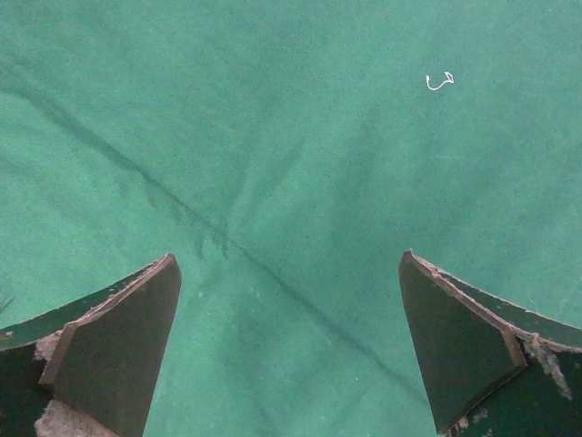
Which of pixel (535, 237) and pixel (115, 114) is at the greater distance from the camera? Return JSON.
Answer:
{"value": "pixel (535, 237)"}
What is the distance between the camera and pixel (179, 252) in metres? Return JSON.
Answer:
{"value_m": 0.219}
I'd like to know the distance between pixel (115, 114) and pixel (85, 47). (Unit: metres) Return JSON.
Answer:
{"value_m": 0.038}
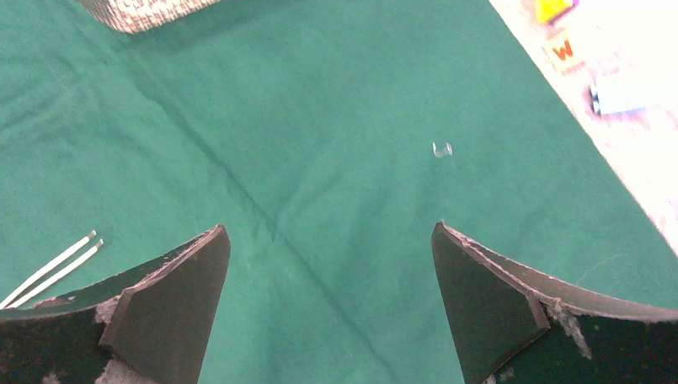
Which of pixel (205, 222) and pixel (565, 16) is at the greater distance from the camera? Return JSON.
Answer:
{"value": "pixel (565, 16)"}
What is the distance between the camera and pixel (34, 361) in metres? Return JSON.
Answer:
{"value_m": 0.053}
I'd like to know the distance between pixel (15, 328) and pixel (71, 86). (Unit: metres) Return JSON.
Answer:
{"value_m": 0.274}
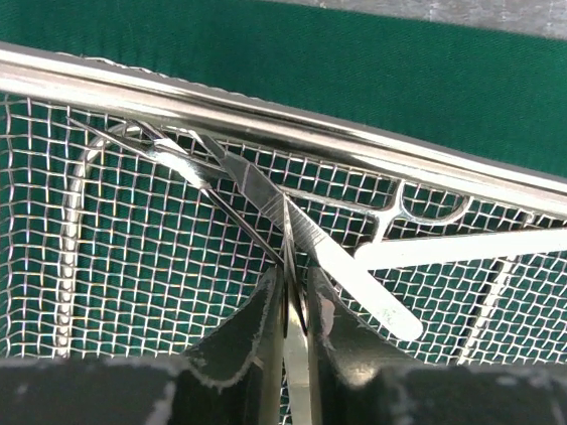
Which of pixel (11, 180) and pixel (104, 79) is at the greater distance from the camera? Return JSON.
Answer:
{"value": "pixel (11, 180)"}
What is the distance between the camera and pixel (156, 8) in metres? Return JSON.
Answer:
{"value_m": 0.125}
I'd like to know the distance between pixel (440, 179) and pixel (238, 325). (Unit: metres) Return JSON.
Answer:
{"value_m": 0.051}
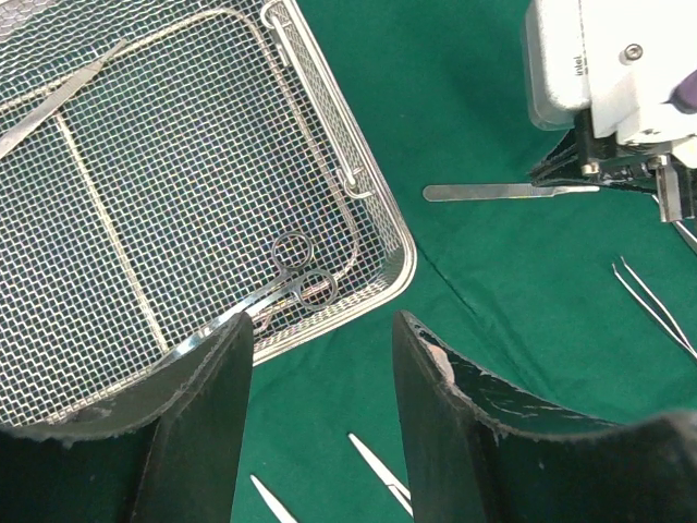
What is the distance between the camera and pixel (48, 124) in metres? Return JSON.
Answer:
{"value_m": 0.316}
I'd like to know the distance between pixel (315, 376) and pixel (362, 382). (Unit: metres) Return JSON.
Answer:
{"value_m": 0.032}
